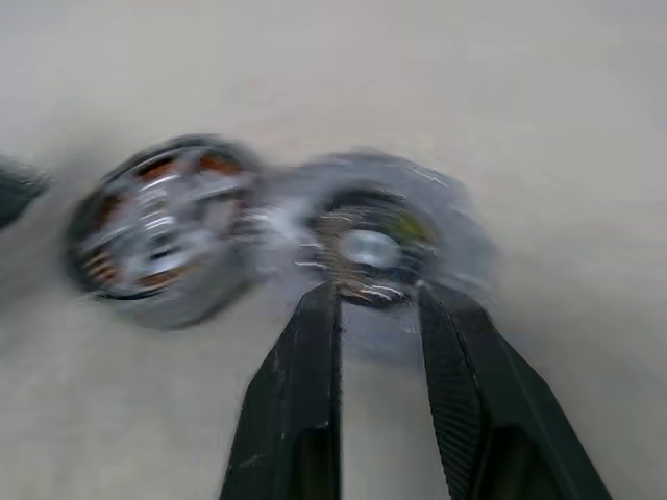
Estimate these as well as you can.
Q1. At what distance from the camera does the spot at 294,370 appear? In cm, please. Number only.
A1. 6.5

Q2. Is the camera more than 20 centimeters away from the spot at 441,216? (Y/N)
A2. N.

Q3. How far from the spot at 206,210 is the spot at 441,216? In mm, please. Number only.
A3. 92

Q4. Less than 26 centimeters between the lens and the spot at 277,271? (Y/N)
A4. Y.

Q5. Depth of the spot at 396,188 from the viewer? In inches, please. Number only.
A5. 5.1

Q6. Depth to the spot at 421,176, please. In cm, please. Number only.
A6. 13.2

